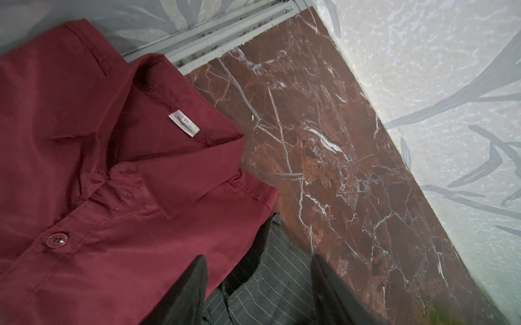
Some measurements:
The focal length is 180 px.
Q1. Is your hand currently to the left of the maroon button at (57, 239)?
A1. Nope.

Q2. Please state how far the maroon button at (57, 239) has to travel left/right, up/down and forward/back, in directions relative to the camera, to get to the maroon shirt at (123, 197). Roughly is fine.
A2. Right 3 centimeters, up 3 centimeters, forward 3 centimeters.

